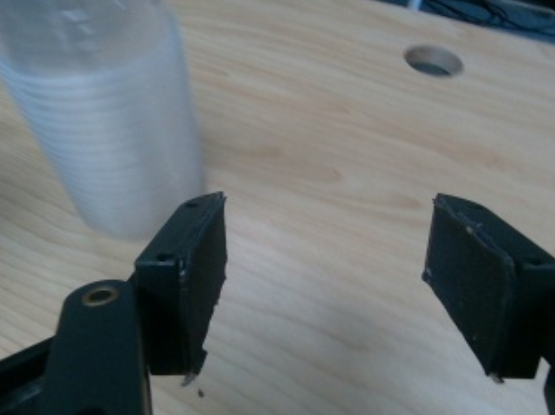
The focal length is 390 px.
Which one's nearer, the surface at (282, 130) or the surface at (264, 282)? the surface at (264, 282)
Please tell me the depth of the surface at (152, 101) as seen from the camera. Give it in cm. around 15.1 centimeters
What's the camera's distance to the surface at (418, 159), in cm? around 25.2 centimeters
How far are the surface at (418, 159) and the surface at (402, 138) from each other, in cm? around 2.2 centimeters
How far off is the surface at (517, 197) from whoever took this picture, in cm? around 23.4 centimeters
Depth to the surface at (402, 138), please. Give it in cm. around 26.4 centimeters
